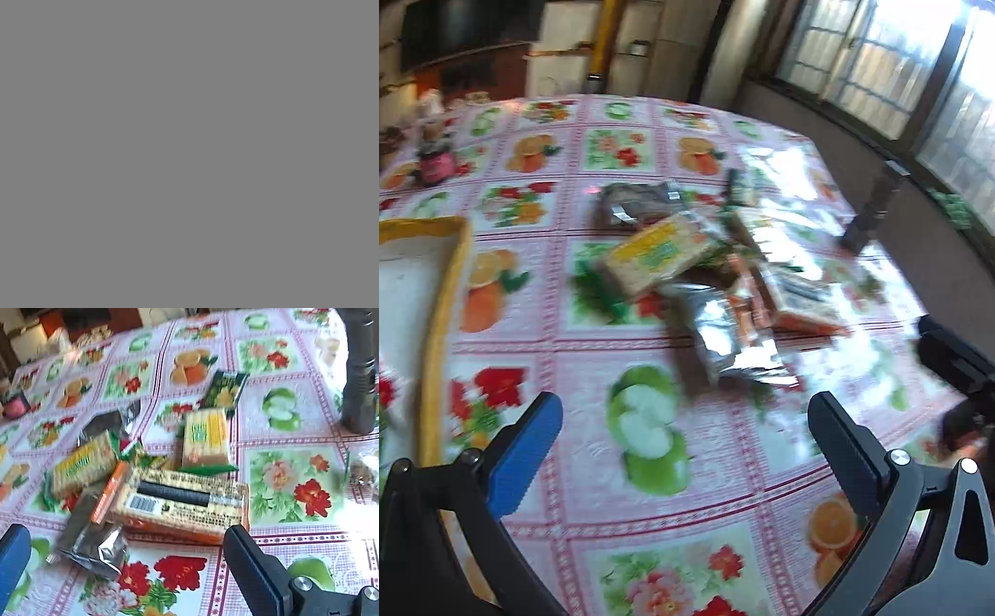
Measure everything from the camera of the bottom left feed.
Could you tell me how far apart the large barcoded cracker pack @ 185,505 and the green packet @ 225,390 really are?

8.1 inches

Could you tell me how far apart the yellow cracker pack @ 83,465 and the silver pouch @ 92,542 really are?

4.0 inches

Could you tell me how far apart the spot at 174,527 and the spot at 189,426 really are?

5.5 inches

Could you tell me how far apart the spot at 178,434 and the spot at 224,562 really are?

7.1 inches

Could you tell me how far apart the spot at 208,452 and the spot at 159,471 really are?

2.3 inches

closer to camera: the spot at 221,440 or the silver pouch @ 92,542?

The silver pouch @ 92,542

